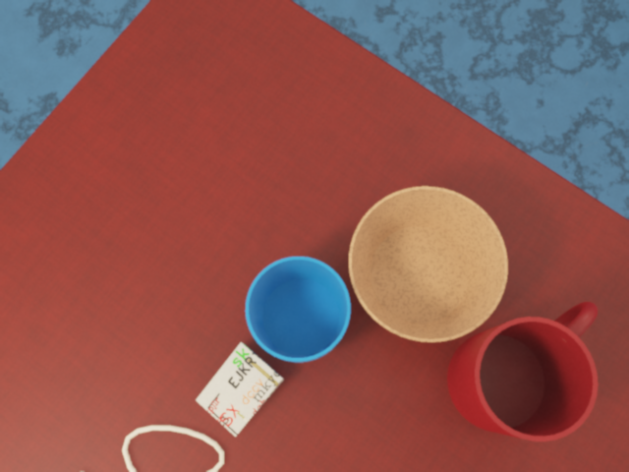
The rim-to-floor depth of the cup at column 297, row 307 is 5.4 cm.
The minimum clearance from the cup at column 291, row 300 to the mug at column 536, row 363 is 8.3 cm.
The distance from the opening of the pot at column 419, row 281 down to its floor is 4.8 cm.
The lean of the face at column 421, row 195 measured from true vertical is 16°.
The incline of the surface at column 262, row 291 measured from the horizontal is 84°.
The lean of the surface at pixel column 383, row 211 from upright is 17°.
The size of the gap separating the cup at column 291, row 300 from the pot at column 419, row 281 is 0.5 cm.
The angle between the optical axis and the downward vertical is 14°.
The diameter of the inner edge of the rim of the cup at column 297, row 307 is 6.9 cm.
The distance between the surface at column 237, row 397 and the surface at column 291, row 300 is 8.4 cm.
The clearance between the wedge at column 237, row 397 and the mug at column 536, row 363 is 12.4 cm.
